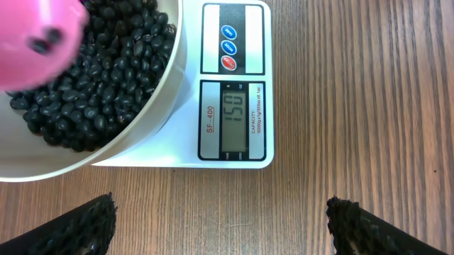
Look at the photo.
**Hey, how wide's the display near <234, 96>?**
19 millimeters

